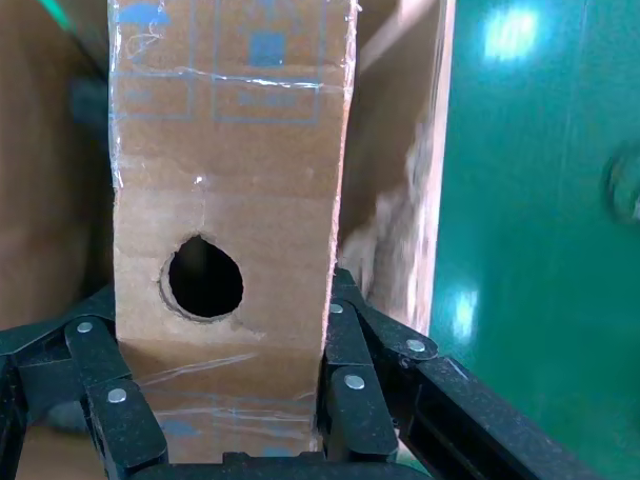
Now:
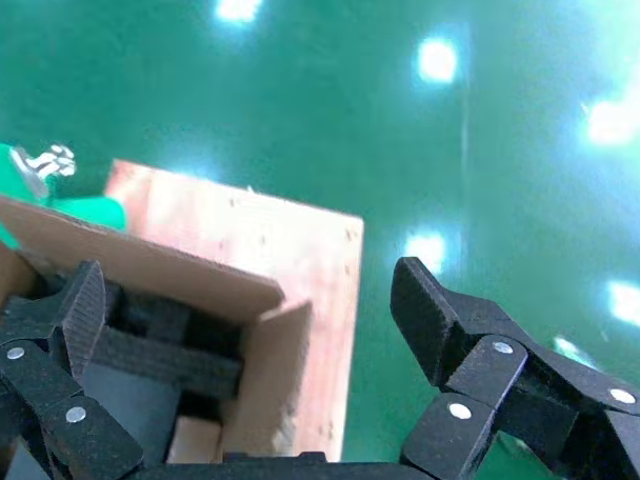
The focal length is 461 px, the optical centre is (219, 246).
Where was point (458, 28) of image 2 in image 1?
out of view
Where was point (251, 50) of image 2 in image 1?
out of view
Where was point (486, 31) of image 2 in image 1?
out of view
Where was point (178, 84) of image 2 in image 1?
out of view
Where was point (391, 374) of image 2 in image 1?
[504, 141]
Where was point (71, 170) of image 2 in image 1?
out of view
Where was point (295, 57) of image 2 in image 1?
out of view
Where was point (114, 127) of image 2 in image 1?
out of view
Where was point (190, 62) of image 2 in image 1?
out of view
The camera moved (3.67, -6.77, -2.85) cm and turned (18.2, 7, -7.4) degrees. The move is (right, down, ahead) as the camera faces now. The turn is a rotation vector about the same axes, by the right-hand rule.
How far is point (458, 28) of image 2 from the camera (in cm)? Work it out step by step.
Match in image 1: out of view, so can't triangulate
Depth ≈ 65.6 cm
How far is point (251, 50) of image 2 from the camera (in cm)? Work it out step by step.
Match in image 1: out of view, so can't triangulate
Depth ≈ 60.7 cm
